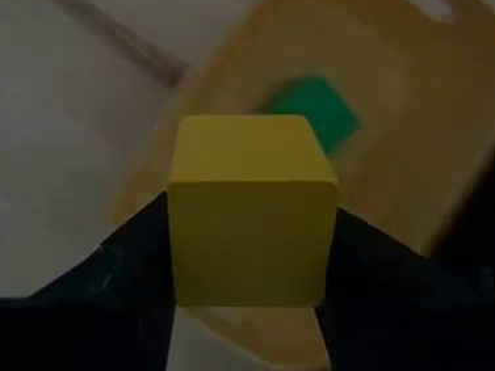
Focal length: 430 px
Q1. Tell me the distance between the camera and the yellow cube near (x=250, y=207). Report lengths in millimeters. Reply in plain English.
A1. From the viewpoint of this photo, the yellow cube near (x=250, y=207) is 81 mm away.

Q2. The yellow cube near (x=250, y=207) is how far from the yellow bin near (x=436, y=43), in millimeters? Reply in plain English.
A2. distance from the yellow bin near (x=436, y=43) to the yellow cube near (x=250, y=207) is roughly 144 mm

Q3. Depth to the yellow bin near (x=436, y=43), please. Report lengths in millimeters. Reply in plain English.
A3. The z-distance from the camera to the yellow bin near (x=436, y=43) is 180 mm.

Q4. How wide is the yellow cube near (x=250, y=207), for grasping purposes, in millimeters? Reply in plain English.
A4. In reality, the yellow cube near (x=250, y=207) is 32 mm wide.

